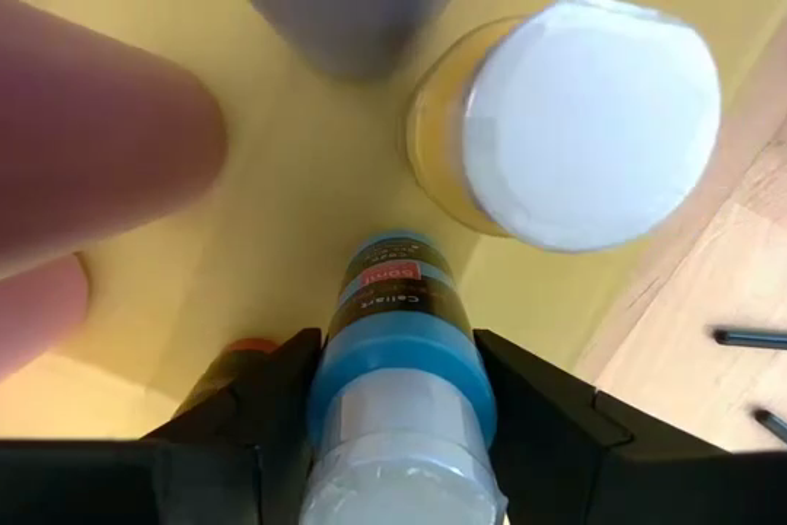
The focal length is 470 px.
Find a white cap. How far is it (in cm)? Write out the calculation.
Position in the image: (593, 111)
Edges: (469, 96), (709, 157)
Apparent size = sqrt((709 - 469)^2 + (157 - 96)^2) = 248 px
Real size ≈ 2.6 cm
Depth = focal length * real size / apparent size = 470 * 2.6 / 248 = 4.9 cm
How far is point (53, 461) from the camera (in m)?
0.035
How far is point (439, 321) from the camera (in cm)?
8.5
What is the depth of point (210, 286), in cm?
16.2
